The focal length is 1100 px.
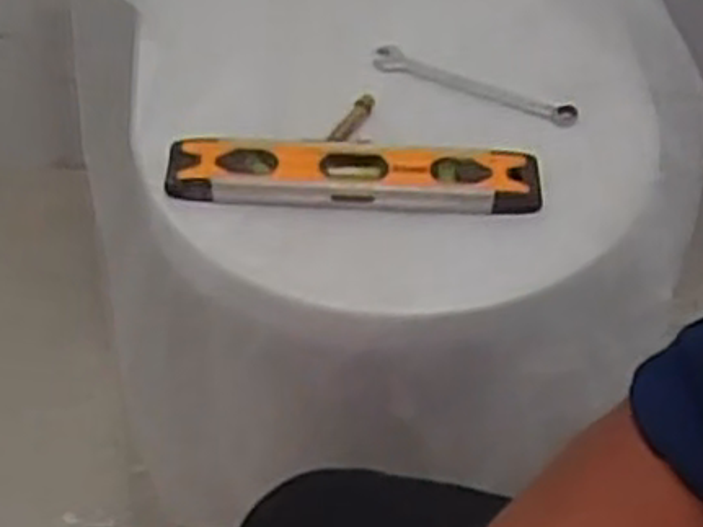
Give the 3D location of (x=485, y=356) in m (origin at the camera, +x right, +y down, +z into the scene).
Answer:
(0.075, 0.053, 0.620)

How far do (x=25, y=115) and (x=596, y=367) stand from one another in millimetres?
812

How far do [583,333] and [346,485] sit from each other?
18.1cm

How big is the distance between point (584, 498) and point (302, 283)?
251mm

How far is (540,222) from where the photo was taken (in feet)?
2.146

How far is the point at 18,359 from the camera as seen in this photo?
101.8cm

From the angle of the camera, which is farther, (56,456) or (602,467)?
(56,456)

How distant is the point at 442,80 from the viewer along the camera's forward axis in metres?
0.725

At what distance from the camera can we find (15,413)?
1007mm

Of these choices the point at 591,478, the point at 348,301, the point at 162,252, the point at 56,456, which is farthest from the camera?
the point at 56,456

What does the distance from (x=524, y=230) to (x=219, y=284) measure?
0.182m

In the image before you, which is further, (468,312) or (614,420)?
(468,312)

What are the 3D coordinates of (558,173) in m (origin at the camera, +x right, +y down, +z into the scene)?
(0.126, -0.054, 0.675)

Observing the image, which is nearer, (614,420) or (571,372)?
(614,420)

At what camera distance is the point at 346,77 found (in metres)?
0.755

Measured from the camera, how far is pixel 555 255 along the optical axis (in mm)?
638

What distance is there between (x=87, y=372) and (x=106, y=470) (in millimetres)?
95

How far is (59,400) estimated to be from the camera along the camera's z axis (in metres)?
1.018

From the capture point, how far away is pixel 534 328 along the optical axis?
0.620 metres

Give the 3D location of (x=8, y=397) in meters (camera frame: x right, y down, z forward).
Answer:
(-0.317, 0.124, 1.011)

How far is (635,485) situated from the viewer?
395 millimetres

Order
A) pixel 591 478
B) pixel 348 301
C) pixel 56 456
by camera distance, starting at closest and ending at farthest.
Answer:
pixel 591 478 < pixel 348 301 < pixel 56 456

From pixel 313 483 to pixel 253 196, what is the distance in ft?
0.620
